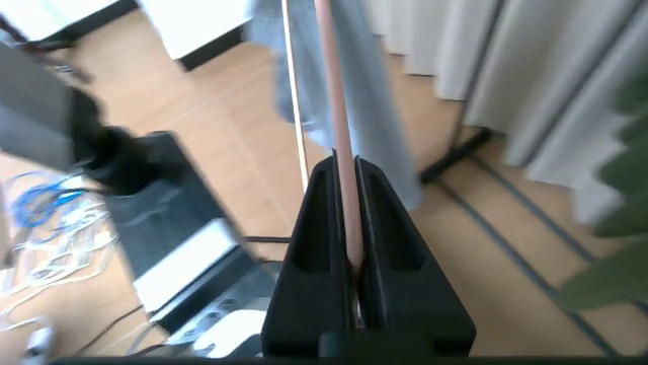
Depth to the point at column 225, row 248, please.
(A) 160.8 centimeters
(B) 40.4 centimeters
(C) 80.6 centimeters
(B) 40.4 centimeters
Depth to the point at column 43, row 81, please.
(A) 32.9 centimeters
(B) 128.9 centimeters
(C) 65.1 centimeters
(A) 32.9 centimeters
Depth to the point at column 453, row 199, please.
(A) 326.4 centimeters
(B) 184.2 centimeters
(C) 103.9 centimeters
(C) 103.9 centimeters
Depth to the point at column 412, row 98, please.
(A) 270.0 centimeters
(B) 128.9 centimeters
(B) 128.9 centimeters
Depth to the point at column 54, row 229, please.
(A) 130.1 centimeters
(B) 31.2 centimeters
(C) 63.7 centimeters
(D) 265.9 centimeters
(A) 130.1 centimeters
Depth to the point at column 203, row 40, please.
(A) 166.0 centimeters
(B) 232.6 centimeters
(A) 166.0 centimeters
